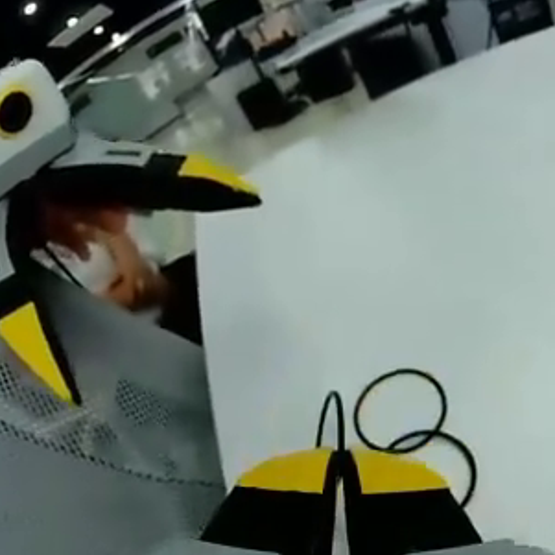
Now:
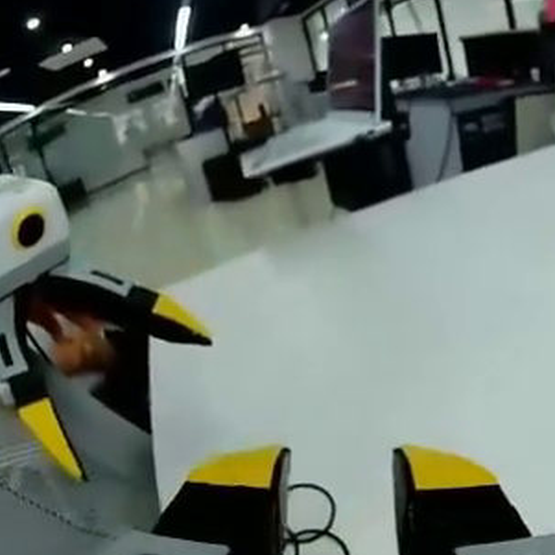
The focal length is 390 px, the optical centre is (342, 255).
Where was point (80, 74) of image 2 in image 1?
[93, 43]
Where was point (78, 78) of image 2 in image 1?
[92, 47]
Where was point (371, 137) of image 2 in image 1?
[407, 10]
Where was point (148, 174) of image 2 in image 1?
[184, 121]
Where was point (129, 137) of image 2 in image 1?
[159, 90]
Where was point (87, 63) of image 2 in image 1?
[98, 31]
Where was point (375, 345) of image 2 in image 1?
[455, 202]
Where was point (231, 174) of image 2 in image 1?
[268, 100]
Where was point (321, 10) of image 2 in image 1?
out of view
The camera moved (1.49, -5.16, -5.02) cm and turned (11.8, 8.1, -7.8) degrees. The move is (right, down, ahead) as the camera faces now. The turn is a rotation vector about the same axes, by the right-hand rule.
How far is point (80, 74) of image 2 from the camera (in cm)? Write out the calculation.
In image 1: (93, 43)
Lens distortion: too large to triangulate
Estimated depth ≈ 403.7 cm
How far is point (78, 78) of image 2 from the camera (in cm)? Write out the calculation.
In image 1: (92, 47)
Lens distortion: too large to triangulate
Estimated depth ≈ 406.0 cm
